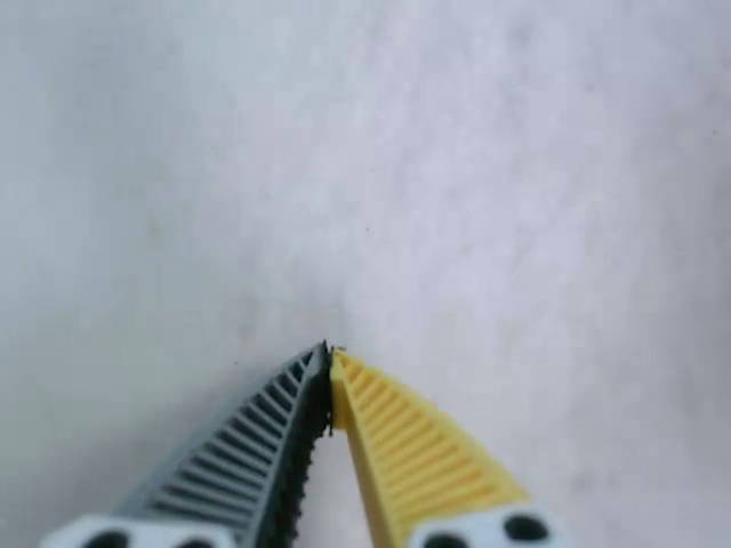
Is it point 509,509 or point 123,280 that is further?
point 123,280

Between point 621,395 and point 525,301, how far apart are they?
0.03 meters

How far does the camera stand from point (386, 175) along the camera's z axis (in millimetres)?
148

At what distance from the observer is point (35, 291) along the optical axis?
0.493 feet

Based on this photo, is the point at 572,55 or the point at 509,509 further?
the point at 572,55

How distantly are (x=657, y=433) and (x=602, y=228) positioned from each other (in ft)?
0.18

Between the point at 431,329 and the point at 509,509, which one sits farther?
the point at 431,329

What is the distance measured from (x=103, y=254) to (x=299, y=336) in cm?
6.3

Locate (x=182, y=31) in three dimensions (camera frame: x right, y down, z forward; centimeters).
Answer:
(-5.7, -7.5, 15.9)

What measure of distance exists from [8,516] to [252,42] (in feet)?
0.50

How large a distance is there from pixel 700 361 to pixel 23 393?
0.614 feet

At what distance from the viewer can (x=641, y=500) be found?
5.24 inches

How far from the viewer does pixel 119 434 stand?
0.14 m

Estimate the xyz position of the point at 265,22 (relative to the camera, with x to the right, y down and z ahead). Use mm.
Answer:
(-31, -77, 157)

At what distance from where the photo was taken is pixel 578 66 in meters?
0.15

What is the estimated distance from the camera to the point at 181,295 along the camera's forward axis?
0.483 ft

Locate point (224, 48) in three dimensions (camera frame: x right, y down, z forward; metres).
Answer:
(-0.043, -0.069, 0.157)

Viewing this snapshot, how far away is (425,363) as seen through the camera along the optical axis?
0.14m

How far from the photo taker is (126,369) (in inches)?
5.71

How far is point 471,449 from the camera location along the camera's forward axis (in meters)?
0.09
